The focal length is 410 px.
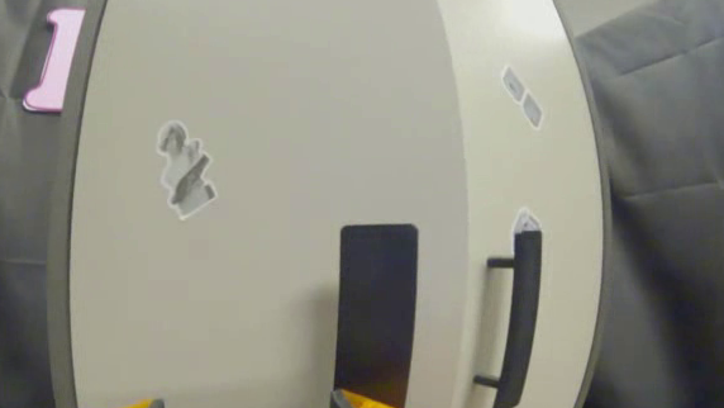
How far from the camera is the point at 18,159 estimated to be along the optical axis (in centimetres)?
28.4

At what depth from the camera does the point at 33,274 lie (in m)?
0.288

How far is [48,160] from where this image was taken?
30.4 cm

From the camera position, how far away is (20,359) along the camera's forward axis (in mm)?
268

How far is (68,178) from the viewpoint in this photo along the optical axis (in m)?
0.121

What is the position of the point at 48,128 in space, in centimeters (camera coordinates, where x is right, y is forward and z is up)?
(-30.3, 30.5, 8.7)

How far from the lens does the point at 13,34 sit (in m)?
0.279

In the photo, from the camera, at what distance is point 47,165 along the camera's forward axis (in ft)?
0.994

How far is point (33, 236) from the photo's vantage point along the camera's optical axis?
0.291m

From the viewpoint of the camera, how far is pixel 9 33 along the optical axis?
276mm
